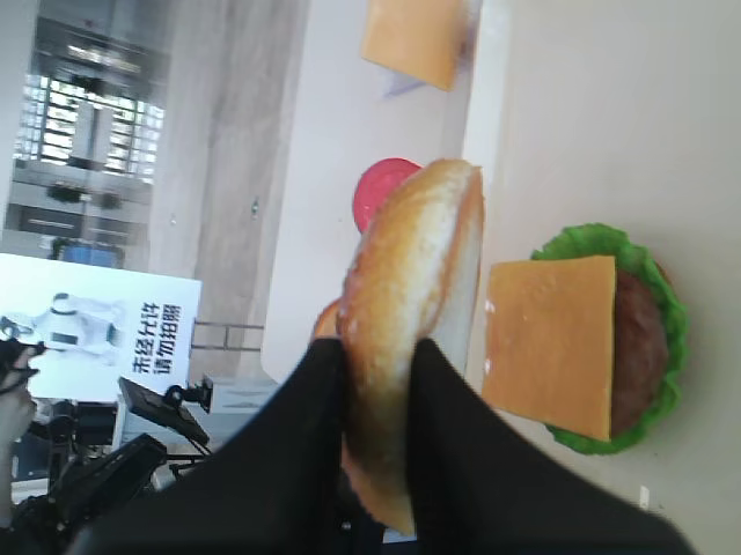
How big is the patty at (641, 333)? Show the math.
True size ≈ 6.4 cm
Opposite edges: (638, 420), (643, 283)
Size in pixels = √((643 - 638)² + (420 - 283)²) = 137 px
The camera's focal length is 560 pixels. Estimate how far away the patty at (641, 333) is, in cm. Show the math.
Distance = focal length · true size / size in pixels = 560 · 6.4 / 137 = 26.2 cm
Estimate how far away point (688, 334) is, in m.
0.285
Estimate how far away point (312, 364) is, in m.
0.104
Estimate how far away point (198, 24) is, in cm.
400.5
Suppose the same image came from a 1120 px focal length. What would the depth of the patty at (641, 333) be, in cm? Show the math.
Distance = focal length · true size / size in pixels = 1120 · 6.4 / 137 = 52.3 cm
